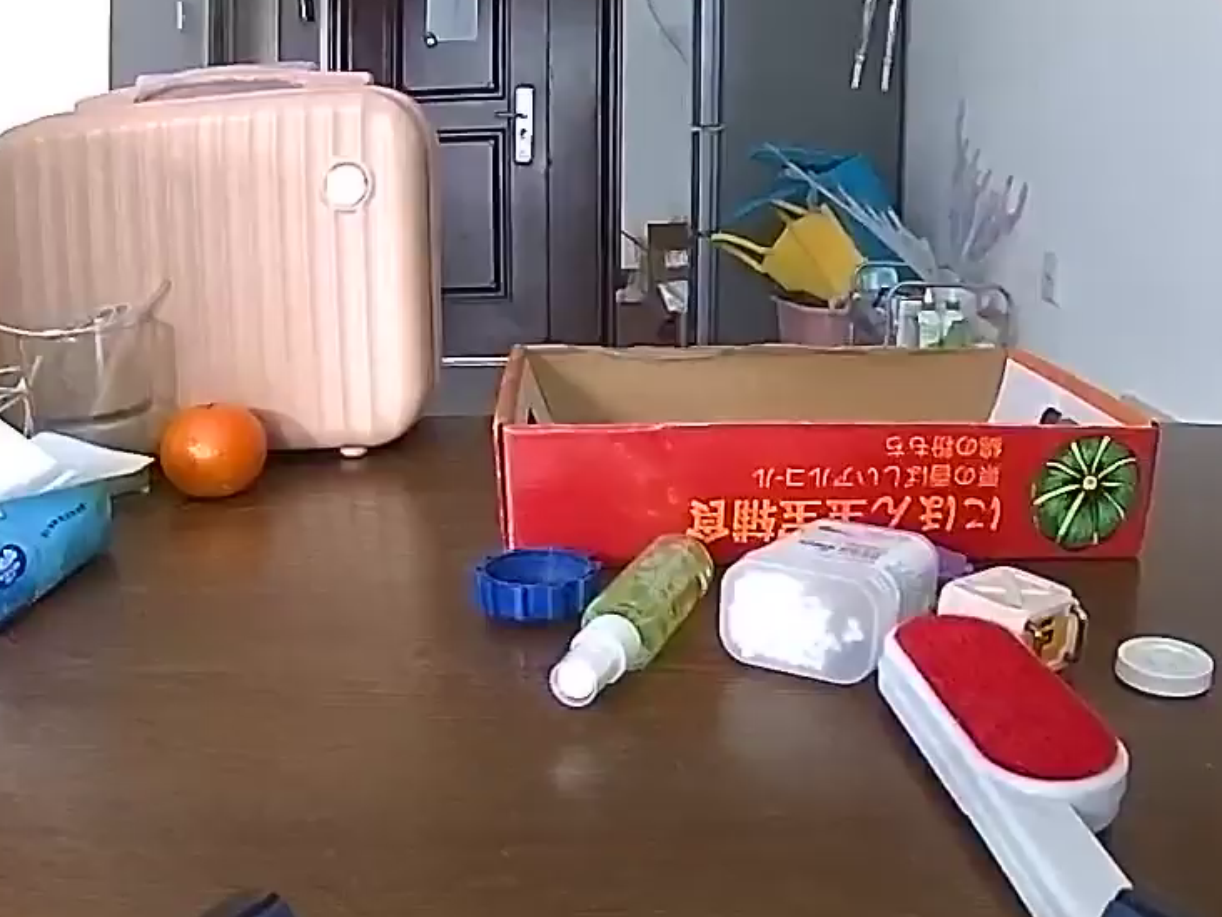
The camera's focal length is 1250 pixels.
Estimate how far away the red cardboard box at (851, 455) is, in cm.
61.2
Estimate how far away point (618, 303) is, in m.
4.85
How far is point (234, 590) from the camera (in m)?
0.56
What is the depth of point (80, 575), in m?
0.57
